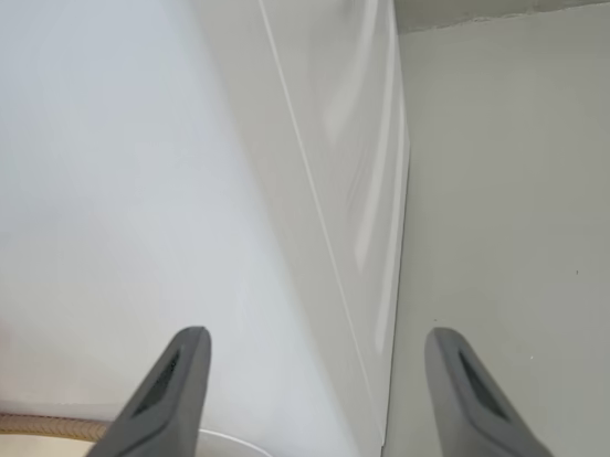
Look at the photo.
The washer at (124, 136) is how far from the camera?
Around 17.7 centimeters.
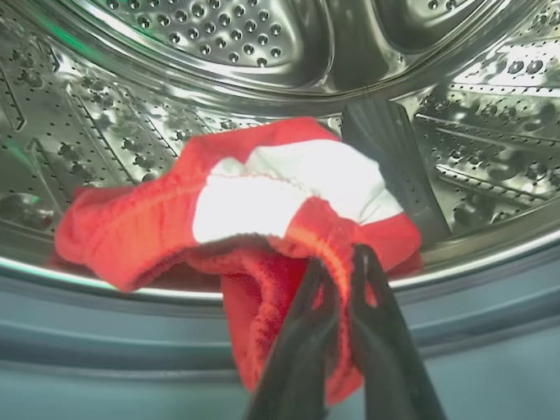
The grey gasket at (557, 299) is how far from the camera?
Around 10.6 centimeters.
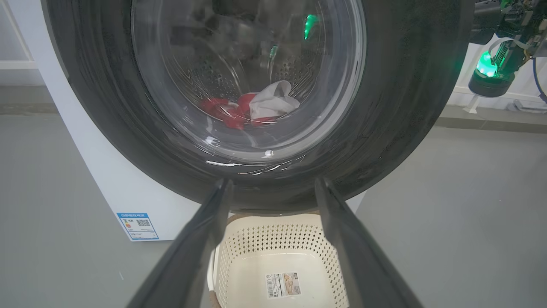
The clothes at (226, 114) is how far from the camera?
Around 45.0 centimeters.
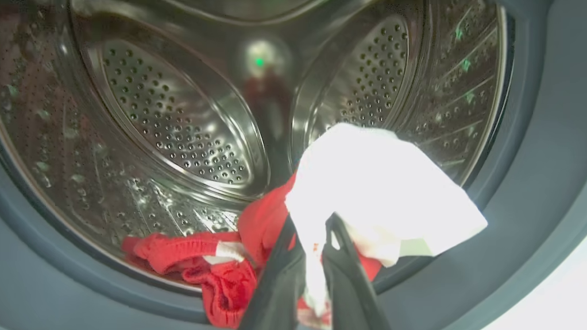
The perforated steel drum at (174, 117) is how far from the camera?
Around 45.3 centimeters.
